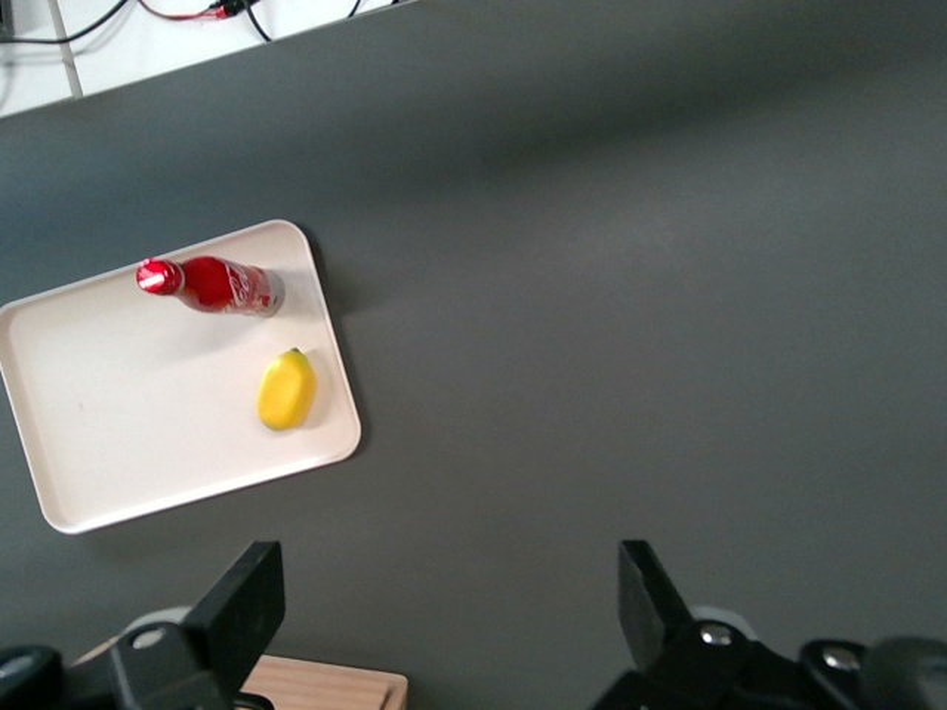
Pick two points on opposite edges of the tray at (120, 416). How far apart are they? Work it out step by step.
Physical size ≈ 37.3 cm
Edges: (17, 424), (333, 332)
Size in the image = √((333 - 17)² + (424 - 332)²) = 329 px
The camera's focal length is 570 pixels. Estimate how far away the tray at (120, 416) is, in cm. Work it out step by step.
Distance = focal length · physical size / size in the image = 570 · 37.3 / 329 = 64.6 cm
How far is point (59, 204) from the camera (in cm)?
63.0
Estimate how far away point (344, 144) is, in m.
0.61
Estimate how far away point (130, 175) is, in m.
0.63
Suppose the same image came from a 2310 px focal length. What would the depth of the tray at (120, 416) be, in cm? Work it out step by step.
Distance = focal length · physical size / size in the image = 2310 · 37.3 / 329 = 261.9 cm
